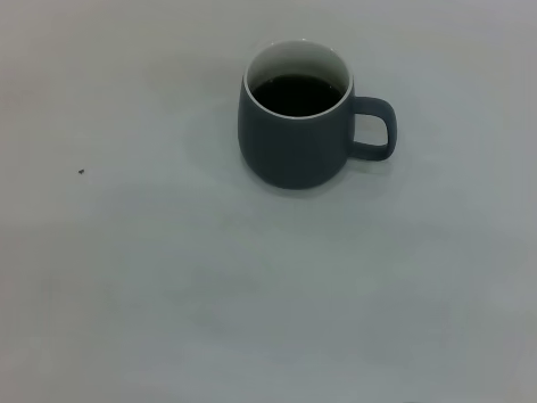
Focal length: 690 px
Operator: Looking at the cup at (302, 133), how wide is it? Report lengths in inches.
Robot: Looks like 4.0 inches.
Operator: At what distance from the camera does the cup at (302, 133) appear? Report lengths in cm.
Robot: Looks like 50.8 centimeters.
